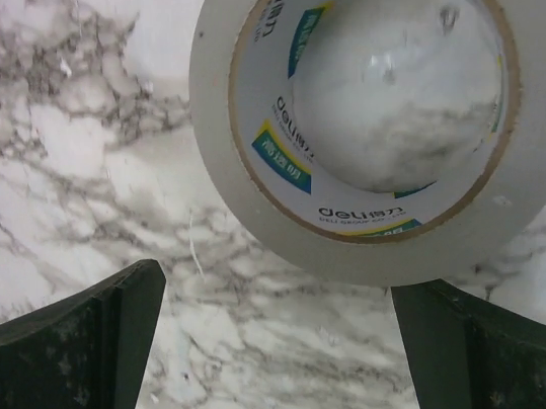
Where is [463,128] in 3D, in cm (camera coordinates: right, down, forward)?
(6.7, -2.7, 13.8)

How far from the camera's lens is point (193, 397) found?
10.31 inches

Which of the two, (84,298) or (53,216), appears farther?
(53,216)

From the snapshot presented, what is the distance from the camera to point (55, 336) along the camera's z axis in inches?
3.30

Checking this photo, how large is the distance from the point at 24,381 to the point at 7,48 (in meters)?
0.22

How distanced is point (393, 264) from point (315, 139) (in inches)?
2.90

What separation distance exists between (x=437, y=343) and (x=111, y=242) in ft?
0.66

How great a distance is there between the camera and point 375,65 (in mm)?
144

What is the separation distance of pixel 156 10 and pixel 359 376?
0.20 m

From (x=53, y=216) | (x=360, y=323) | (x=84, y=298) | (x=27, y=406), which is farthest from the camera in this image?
(x=53, y=216)

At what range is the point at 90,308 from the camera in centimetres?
9.9

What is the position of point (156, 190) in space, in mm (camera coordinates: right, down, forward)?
(-62, -7, 213)

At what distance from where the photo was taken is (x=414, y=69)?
0.14 metres

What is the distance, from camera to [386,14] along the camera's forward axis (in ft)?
0.45

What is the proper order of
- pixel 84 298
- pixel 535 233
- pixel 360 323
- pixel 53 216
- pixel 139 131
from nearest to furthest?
pixel 84 298 → pixel 535 233 → pixel 360 323 → pixel 139 131 → pixel 53 216

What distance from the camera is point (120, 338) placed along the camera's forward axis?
0.11 meters

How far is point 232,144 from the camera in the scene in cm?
12.6

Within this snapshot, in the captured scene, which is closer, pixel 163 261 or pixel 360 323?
pixel 360 323

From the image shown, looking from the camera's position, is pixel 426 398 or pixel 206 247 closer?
pixel 426 398

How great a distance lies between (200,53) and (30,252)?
0.24m

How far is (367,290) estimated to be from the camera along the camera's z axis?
176mm

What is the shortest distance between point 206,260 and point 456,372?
0.15 metres

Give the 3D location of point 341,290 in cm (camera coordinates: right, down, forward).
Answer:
(3.2, 4.0, 18.2)
